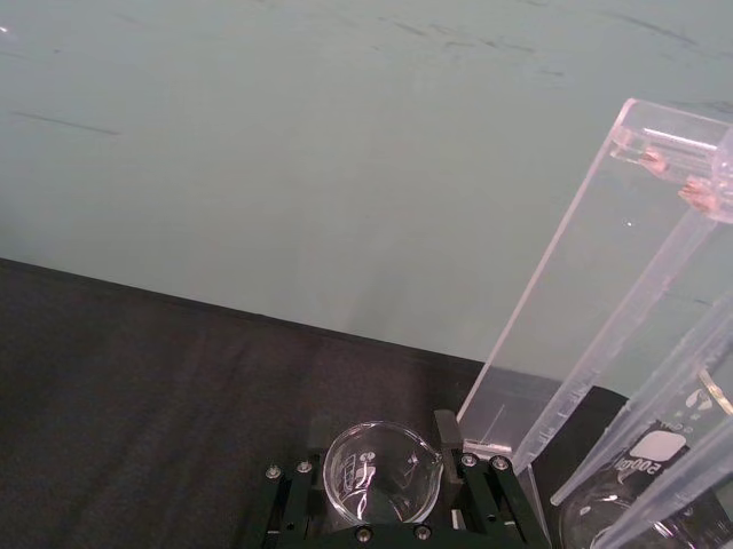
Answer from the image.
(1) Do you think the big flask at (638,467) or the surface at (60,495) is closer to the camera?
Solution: The surface at (60,495)
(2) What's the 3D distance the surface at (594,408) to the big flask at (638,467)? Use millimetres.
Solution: Approx. 57 millimetres
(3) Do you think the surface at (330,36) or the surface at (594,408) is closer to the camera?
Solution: The surface at (594,408)
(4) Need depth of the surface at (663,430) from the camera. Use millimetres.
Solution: Approx. 220 millimetres
